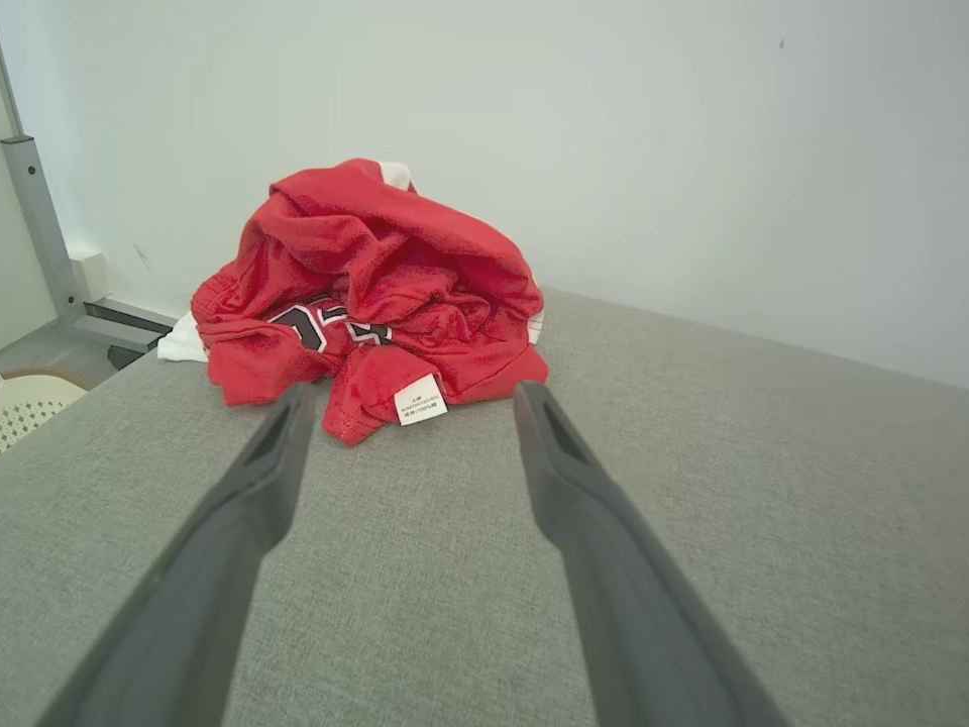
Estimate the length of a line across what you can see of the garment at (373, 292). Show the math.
Real size: about 19.9 cm
Opposite edges: (206, 344), (517, 249)
Size in pixels = sqrt((517 - 206)^2 + (344 - 249)^2) = 325 px
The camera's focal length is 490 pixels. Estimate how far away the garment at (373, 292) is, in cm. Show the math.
Distance from the camera = focal length * real size / size in pixels = 490 * 19.9 / 325 = 30.0 cm
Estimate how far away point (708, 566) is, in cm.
22.6
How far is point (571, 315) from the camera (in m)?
0.426
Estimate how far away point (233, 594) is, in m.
0.071
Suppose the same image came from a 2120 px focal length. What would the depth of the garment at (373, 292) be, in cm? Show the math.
Distance from the camera = focal length * real size / size in pixels = 2120 * 19.9 / 325 = 129.8 cm
